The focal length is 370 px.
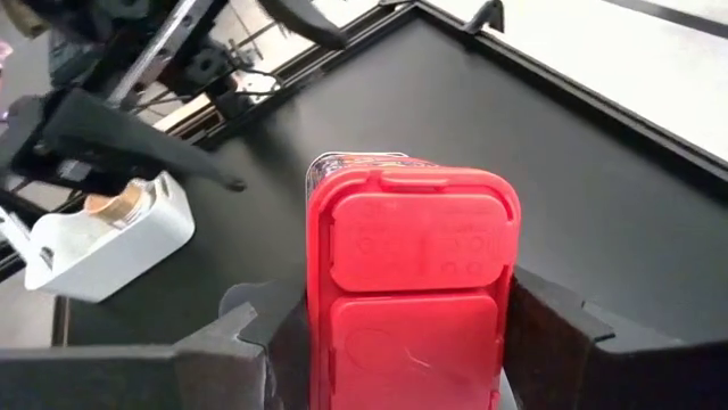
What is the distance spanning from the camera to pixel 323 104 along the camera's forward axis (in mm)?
619

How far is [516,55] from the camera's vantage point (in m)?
0.511

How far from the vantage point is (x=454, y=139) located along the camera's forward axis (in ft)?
1.587

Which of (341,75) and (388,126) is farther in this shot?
(341,75)

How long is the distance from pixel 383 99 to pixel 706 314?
0.455 meters

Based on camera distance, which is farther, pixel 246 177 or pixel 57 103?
pixel 246 177

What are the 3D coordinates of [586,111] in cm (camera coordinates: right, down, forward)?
(25.7, -11.4, 43.4)

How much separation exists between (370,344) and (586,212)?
37.1cm

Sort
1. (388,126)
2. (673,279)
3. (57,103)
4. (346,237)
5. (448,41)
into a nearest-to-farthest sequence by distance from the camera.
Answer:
(346,237) < (57,103) < (673,279) < (388,126) < (448,41)

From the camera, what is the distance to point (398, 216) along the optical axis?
7.5 centimetres

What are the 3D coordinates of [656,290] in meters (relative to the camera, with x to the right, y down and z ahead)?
(0.249, 0.072, 0.316)

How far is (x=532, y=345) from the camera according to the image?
7.6 centimetres

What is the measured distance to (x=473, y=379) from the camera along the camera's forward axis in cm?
8.3

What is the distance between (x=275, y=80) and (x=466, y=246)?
0.654 m

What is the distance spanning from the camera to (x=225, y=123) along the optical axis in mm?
655

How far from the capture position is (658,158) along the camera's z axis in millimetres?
380

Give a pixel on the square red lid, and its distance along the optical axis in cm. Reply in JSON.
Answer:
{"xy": [412, 273], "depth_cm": 7.7}

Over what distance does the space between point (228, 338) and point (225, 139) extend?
65.3 cm
